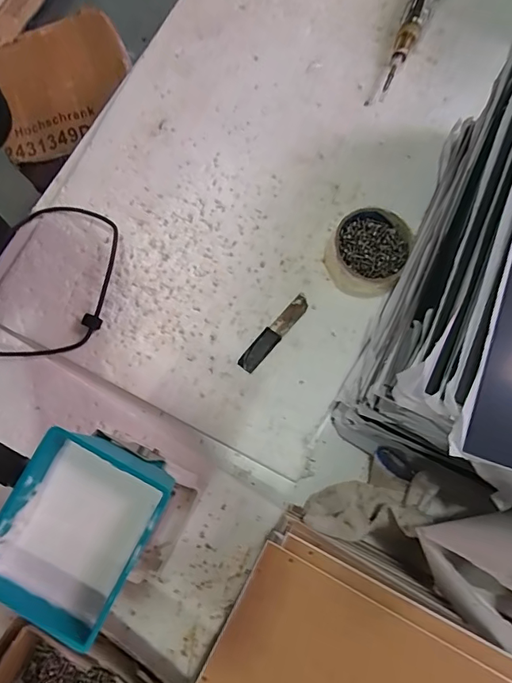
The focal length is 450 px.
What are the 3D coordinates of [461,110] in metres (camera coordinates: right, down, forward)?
(0.234, -0.265, 0.549)

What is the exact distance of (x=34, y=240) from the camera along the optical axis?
1.701 feet

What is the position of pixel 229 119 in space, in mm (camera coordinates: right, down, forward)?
(-34, -269, 563)

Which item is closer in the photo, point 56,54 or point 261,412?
point 261,412

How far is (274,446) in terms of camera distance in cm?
46.4

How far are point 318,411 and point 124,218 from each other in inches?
12.23

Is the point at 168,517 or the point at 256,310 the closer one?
the point at 168,517

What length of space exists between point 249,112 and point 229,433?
390mm

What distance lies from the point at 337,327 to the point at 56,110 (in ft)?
2.625

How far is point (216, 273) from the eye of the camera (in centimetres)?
51.2

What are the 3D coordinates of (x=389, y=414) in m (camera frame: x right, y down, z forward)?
(0.107, 0.060, 0.371)

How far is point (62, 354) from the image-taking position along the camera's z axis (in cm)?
48.6

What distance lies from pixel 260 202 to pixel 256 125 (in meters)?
0.105

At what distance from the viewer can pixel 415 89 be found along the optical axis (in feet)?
1.876

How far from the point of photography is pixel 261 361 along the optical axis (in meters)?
0.482

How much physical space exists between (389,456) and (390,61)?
18.46 inches

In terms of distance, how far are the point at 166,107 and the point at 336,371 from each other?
15.00 inches

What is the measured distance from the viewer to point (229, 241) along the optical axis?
20.48 inches

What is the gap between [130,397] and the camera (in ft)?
1.584

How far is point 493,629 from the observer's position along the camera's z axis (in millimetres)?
308

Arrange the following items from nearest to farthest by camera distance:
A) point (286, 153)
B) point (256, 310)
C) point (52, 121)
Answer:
point (256, 310) < point (286, 153) < point (52, 121)

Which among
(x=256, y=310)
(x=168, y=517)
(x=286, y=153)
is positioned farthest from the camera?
(x=286, y=153)
